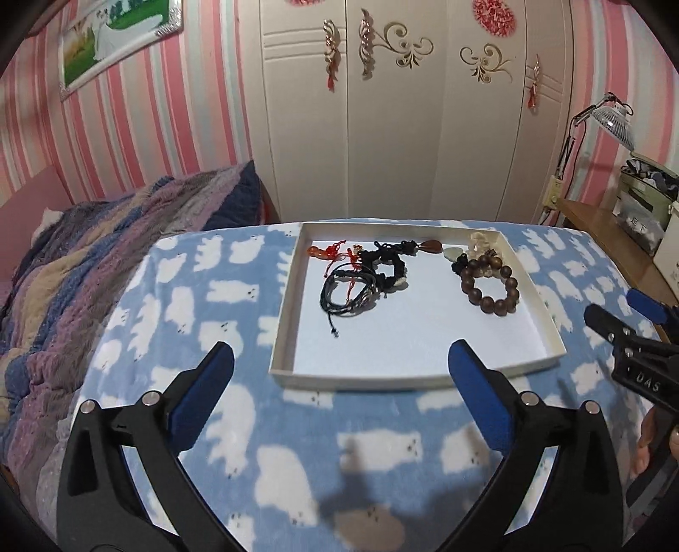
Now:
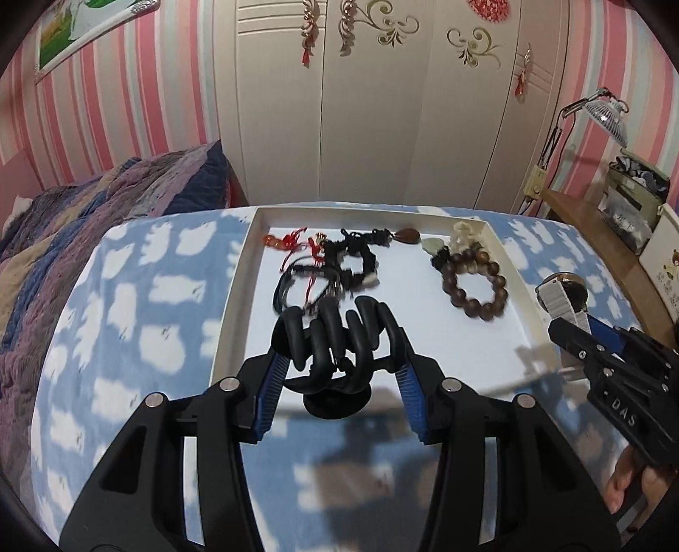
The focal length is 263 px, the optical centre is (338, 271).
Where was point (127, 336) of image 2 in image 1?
[186, 331]
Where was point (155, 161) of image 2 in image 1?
[189, 180]
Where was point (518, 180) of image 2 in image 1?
[537, 191]
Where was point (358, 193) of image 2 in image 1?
[385, 210]
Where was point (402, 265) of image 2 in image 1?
[427, 270]
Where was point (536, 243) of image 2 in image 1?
[548, 250]
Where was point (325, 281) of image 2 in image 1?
[363, 284]
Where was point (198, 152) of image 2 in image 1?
[230, 172]
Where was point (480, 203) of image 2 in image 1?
[501, 215]
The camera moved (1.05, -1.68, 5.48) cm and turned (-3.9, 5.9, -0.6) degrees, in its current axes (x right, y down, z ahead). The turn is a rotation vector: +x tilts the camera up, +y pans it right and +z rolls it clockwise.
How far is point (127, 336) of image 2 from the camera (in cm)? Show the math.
Same point in image 1: (186, 331)
Lens distortion: too large to triangulate
Depth by eye ~ 20.7 cm
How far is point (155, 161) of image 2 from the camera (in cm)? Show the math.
Same point in image 1: (189, 180)
Lens distortion: too large to triangulate
Depth by eye ~ 100.6 cm
